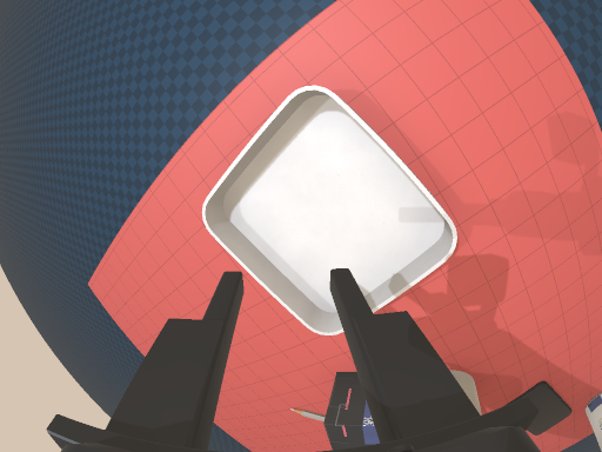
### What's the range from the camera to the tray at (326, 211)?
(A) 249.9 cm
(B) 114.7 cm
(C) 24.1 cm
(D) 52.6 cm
C

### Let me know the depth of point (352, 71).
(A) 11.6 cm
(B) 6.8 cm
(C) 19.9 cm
C

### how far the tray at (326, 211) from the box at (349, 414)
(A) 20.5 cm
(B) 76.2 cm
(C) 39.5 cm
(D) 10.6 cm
A

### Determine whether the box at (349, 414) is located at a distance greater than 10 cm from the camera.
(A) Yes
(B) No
A

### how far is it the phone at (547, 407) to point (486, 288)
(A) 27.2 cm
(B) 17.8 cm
A

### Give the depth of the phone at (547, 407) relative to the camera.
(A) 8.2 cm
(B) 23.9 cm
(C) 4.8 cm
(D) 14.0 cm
B

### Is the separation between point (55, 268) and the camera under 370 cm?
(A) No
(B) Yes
B

